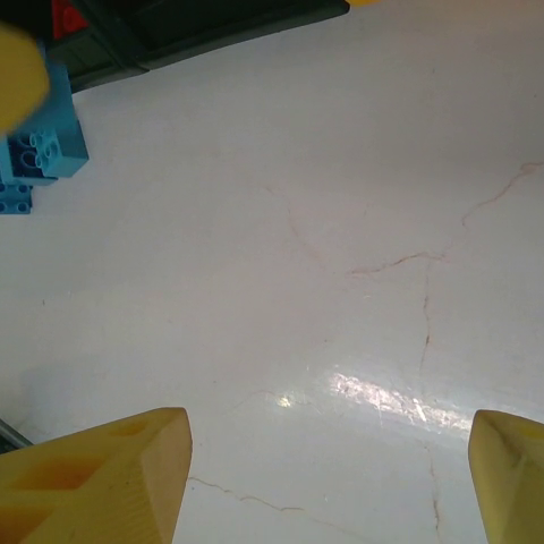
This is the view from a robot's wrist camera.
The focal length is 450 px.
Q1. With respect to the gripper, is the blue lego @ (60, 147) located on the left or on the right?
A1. I'm going with left.

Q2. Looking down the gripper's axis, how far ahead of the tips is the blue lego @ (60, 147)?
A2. Looks like 9.3 inches.

